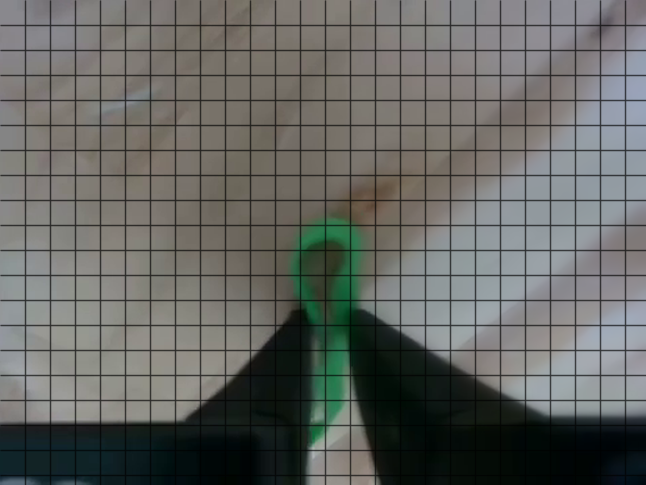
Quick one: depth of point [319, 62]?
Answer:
Looks like 3.3 inches.
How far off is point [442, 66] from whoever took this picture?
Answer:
Point [442, 66] sits about 3.5 inches away.
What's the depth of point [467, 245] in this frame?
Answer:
Somewhere near 4.4 inches.
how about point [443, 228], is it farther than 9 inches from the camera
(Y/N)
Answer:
N.
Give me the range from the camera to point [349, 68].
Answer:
Close to 3.3 inches.
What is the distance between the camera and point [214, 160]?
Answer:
About 3.4 inches.
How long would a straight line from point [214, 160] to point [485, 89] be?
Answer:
I get 2.3 inches.
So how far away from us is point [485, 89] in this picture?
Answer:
Point [485, 89] sits about 3.7 inches away.
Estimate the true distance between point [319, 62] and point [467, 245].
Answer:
approx 2.3 inches
